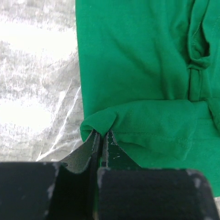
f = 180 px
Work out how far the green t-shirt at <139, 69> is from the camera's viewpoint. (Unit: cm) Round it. approximately 17 cm
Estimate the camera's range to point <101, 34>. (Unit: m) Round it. approximately 0.16 m
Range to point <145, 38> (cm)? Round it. approximately 17 cm
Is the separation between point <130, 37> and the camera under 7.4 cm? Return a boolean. false
